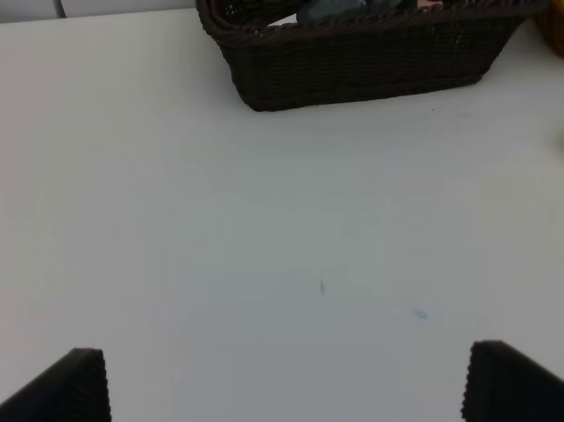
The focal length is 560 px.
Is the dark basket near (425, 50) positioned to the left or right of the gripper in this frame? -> From what I can see, right.
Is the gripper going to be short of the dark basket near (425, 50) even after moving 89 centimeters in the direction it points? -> No.
